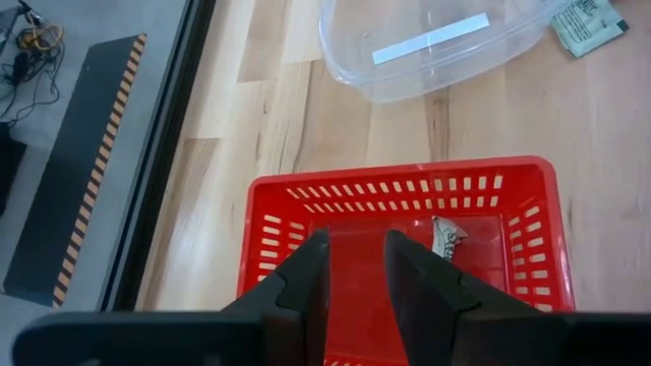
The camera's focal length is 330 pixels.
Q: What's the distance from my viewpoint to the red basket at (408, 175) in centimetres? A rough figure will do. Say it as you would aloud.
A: Sixteen centimetres
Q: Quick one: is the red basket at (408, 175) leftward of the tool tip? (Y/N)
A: N
